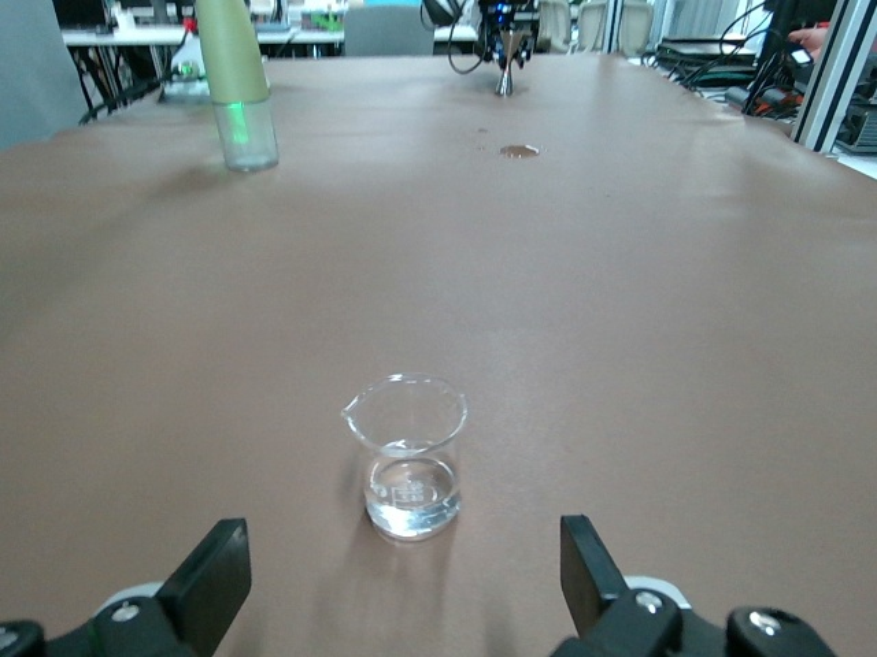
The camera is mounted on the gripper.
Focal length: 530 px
- Could you figure out which of the cup at x=406, y=420 and the bottle at x=229, y=47 is farther away?
- The bottle is further.
- Confirm or deny: the cup at x=406, y=420 is wider than 2cm.
- Yes.
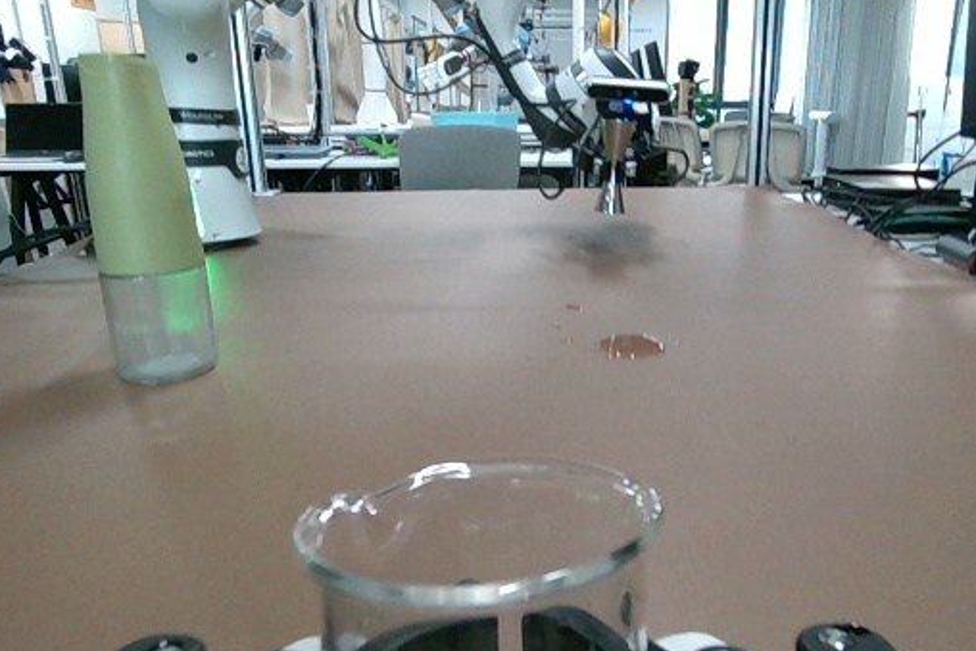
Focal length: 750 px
- Could you figure out which of the cup at x=463, y=634 and the bottle at x=143, y=216 is farther away?
- The bottle is further.
